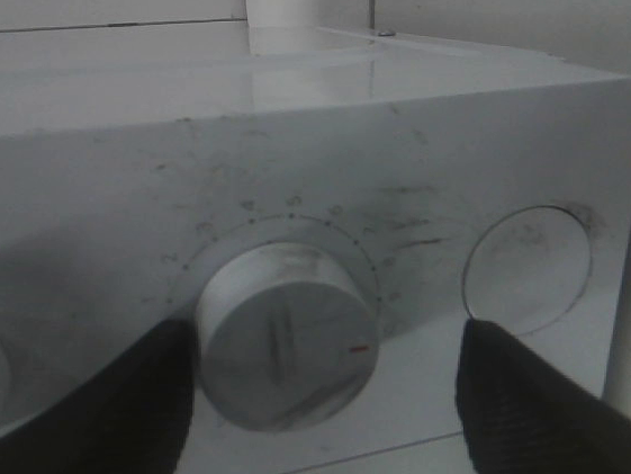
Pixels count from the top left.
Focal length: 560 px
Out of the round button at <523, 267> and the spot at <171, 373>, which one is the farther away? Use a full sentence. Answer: Comparing the round button at <523, 267> with the spot at <171, 373>, the object at greater depth is the round button at <523, 267>.
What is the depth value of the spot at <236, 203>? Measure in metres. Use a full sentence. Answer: The distance from the camera to the spot at <236, 203> is 0.114 m.
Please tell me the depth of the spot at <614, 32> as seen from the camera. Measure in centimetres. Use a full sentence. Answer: The spot at <614, 32> appears at a camera distance of 16.2 cm.
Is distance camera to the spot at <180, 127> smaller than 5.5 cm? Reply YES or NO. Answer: NO
